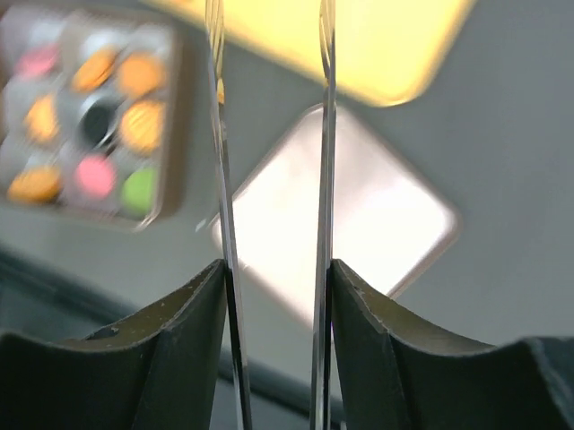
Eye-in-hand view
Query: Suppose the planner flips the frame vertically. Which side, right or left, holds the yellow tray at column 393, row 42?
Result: Right.
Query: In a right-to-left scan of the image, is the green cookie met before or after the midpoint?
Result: After.
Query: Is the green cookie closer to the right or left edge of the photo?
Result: Left.
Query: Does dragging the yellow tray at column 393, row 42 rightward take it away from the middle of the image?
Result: Yes.
